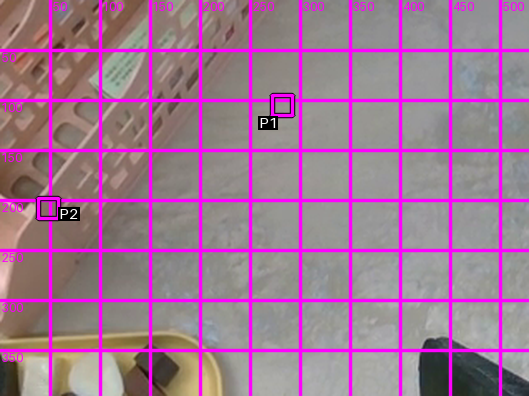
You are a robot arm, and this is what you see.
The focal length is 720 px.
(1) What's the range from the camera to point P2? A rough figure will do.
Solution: ~0.39 meters
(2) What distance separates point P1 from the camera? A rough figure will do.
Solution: ~0.50 meters
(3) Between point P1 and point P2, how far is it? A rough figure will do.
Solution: ~0.18 meters
